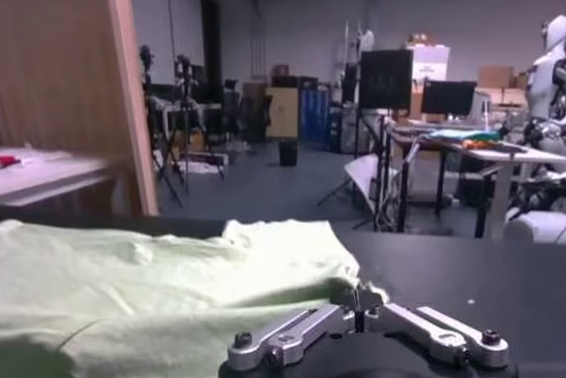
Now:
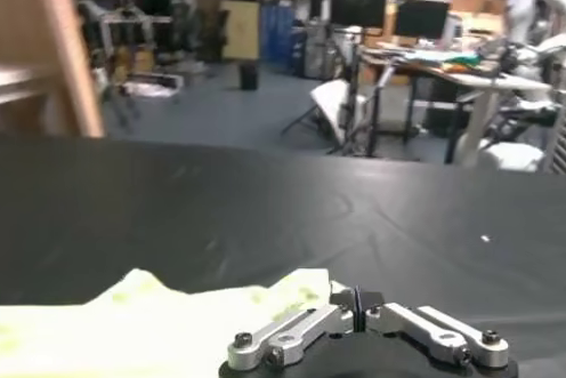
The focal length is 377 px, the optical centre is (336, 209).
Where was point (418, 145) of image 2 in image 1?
[450, 215]
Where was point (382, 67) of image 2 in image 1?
[409, 144]
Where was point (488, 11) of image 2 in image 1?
[516, 87]
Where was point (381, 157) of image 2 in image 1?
[410, 228]
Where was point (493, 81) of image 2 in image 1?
[512, 155]
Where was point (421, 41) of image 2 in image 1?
[450, 117]
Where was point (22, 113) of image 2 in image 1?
[95, 196]
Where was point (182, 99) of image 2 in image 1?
[227, 175]
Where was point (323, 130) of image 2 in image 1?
[357, 202]
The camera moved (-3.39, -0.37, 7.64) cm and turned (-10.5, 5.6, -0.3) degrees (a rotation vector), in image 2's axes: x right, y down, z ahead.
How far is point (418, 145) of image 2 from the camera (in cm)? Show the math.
Same point in image 1: (450, 215)
Lens distortion: small
Without the rotation = (450, 215) rotated by (10.5, -5.6, 0.3) degrees = (412, 146)
Disparity in x = 412 - 418 = -6 px, too small to triangulate
Depth: about 327.3 cm
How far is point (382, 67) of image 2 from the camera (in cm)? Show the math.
Same point in image 1: (409, 144)
Lens distortion: small
Without the rotation = (409, 144) rotated by (10.5, -5.6, 0.3) degrees = (374, 71)
Disparity in x = 374 - 382 = -8 px, too small to triangulate
Depth: about 200.4 cm
